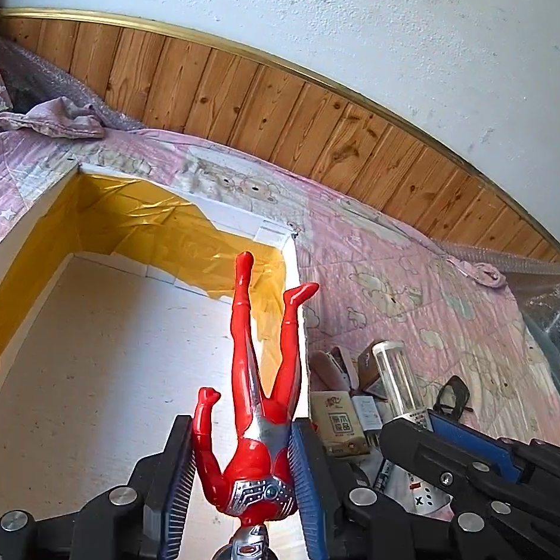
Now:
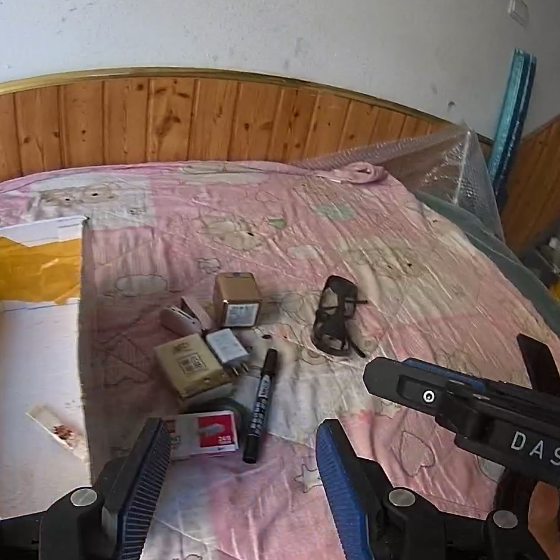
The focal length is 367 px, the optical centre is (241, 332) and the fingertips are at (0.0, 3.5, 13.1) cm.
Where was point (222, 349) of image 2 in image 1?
[364, 416]
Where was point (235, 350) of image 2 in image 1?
[374, 422]
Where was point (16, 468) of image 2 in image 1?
[124, 465]
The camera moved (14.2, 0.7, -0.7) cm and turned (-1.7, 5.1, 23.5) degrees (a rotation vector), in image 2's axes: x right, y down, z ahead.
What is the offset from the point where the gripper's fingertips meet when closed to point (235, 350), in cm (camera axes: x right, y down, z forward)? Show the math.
Same point in image 1: (374, 422)
Lens distortion: too large to triangulate
Estimated depth ≈ 38.8 cm
Right of the camera = (x - centre x) × depth / focal length = (235 - 241) × 38.8 / 367 = -0.6 cm
Down from the camera = (y - centre y) × depth / focal length = (350 - 332) × 38.8 / 367 = 1.9 cm
Offset = (right, down, depth) - fingertips = (-0.6, 1.9, 38.8) - (0.0, 3.5, 13.1) = (-0.6, -1.6, 25.7) cm
Would the fingertips close on that exact spot? no
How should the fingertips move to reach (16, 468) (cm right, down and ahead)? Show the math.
Same point in image 1: (124, 465)
Lens distortion: too large to triangulate
Estimated depth ≈ 27.4 cm
Right of the camera ≈ -20.8 cm
Down from the camera ≈ 12.5 cm
Offset = (right, down, depth) - fingertips = (-20.8, 12.5, 27.4) - (0.0, 3.5, 13.1) = (-20.8, 9.0, 14.3) cm
Would the fingertips close on that exact spot? no
